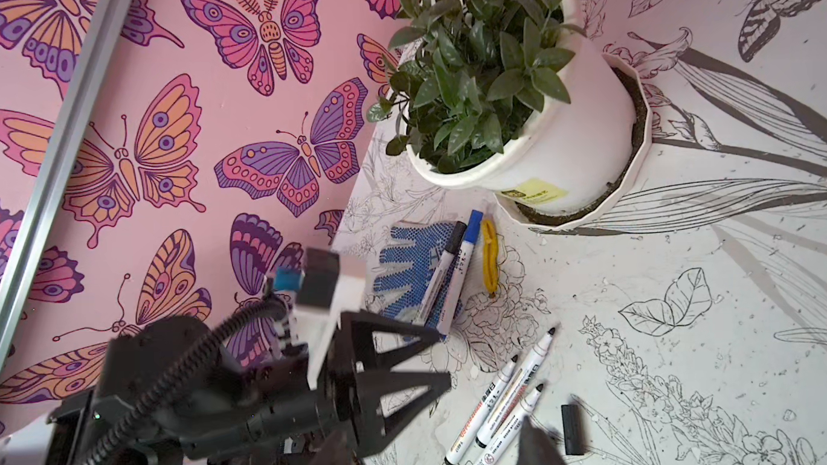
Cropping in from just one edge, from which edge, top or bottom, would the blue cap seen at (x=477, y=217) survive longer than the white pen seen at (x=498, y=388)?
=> bottom
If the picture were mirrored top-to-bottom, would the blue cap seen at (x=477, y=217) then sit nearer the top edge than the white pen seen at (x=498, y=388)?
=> no
